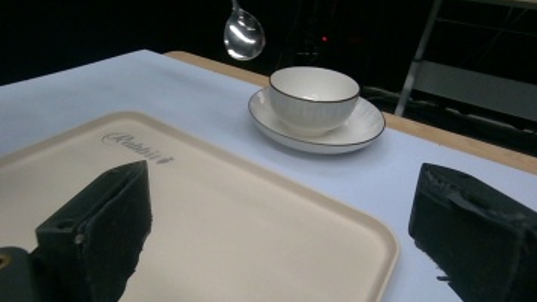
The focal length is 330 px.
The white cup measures 4.0 inches across.
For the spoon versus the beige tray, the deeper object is the spoon.
